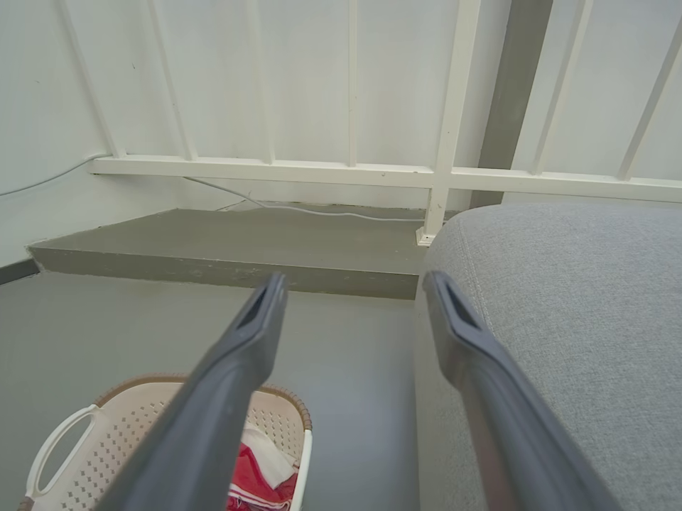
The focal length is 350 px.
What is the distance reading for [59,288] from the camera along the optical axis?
82.7cm

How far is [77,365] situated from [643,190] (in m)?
1.178

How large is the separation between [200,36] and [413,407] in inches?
33.59

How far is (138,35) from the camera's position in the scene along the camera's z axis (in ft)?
2.549

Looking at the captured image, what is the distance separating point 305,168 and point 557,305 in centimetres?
60.6

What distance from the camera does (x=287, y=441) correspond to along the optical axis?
44.2 centimetres

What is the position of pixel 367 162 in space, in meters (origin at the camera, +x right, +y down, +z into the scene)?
(0.065, -0.223, 0.842)

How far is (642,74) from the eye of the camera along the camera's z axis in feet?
2.093

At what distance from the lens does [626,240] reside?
34.3 cm

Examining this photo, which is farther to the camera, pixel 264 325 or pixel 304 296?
pixel 304 296

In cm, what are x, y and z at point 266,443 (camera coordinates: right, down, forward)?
(-10.1, 25.4, 47.0)

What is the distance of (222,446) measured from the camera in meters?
0.066

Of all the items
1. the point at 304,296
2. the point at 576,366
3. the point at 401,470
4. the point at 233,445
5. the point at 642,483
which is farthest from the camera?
the point at 304,296

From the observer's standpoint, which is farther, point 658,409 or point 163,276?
point 163,276

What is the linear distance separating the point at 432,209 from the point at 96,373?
753 millimetres

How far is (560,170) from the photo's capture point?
2.518ft

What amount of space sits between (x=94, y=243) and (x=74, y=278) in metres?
0.100

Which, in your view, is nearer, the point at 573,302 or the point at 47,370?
the point at 573,302

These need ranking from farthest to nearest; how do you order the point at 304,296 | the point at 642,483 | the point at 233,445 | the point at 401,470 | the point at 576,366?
the point at 304,296, the point at 401,470, the point at 576,366, the point at 642,483, the point at 233,445

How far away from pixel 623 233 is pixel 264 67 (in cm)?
65.4

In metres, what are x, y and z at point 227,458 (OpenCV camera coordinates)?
(-0.022, 0.040, 0.068)

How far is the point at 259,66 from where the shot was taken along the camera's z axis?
0.676 meters

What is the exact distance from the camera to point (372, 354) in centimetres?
65.8
